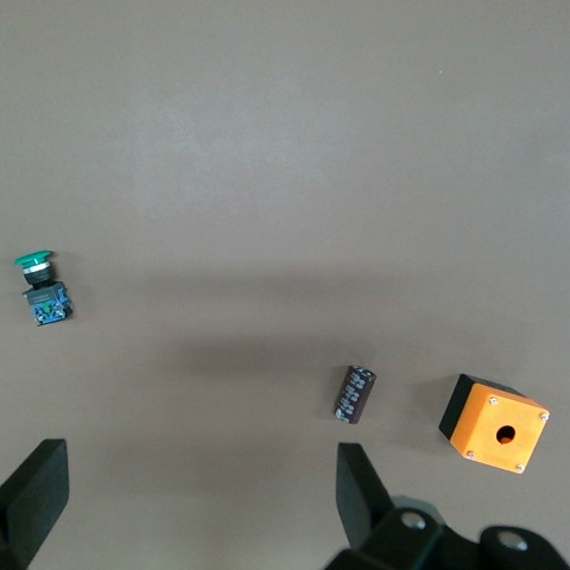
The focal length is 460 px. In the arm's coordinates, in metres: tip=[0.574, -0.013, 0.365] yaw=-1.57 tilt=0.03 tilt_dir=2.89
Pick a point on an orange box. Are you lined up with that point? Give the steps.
Orange box: pixel (493, 424)
Spot straight below the gripper: (226, 292)
Offset right in the image ≈ 0.287 m
Offset up in the image ≈ -0.140 m
Image right, in the arm's axes = (cos(yaw), sin(yaw)) = (cos(-1.57), sin(-1.57)) = (0.001, -1.000)
Image up, in the arm's axes = (-sin(yaw), cos(yaw)) = (1.000, 0.001)
Move = offset right × image right + offset up × image up = 0.287 × (0.001, -1.000) + (-0.140) × (1.000, 0.001) = (-0.140, -0.287) m
New position = tip + move = (0.574, -0.013) + (-0.140, -0.287) = (0.434, -0.300) m
Distance to move = √((-0.140)² + (-0.287)²) = 0.319 m
Lined up (within 0.02 m)? 0.319 ≥ 0.02, so no
